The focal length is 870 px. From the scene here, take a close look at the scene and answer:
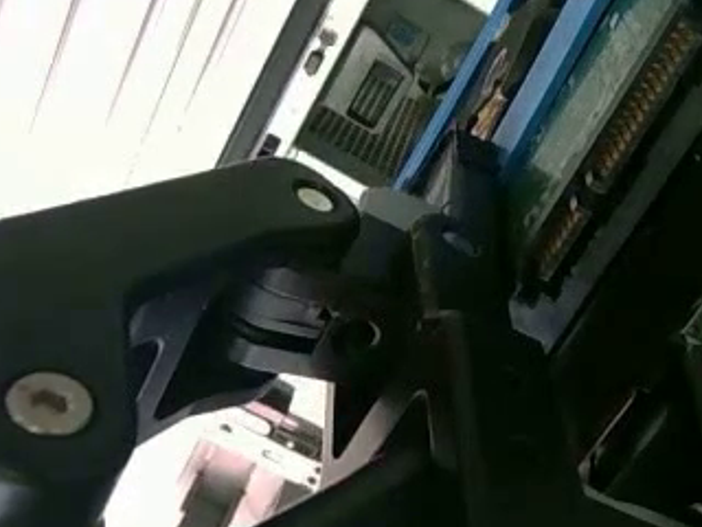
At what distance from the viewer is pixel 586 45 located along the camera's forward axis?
0.137 metres

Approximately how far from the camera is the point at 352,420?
110mm

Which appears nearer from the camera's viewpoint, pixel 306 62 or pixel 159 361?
pixel 159 361

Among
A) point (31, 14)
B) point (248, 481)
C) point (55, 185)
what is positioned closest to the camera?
point (31, 14)

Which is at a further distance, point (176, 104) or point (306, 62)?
point (176, 104)

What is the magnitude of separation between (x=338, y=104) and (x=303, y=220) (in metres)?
0.245

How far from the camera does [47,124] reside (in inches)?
22.35

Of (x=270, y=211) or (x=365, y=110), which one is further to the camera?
(x=365, y=110)

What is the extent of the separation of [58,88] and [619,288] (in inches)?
19.54

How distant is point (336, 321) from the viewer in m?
0.110

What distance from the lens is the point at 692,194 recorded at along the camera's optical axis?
0.110 m

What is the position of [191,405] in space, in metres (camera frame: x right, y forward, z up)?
(-0.018, 0.104, -0.016)

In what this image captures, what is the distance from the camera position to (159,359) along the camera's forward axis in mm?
99

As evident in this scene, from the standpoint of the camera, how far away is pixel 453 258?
4.42 inches

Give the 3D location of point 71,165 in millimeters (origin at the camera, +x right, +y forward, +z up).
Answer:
(-173, 579, 61)

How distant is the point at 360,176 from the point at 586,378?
0.250 meters

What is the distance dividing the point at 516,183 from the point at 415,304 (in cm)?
4.3

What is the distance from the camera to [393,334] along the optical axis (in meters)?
0.112

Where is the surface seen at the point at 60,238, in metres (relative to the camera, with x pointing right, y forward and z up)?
(-0.028, 0.089, 0.002)

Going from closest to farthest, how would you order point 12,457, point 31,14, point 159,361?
point 12,457 → point 159,361 → point 31,14

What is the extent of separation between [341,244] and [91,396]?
43 millimetres

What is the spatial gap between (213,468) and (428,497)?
0.628 metres

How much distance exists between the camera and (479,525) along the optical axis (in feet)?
0.228
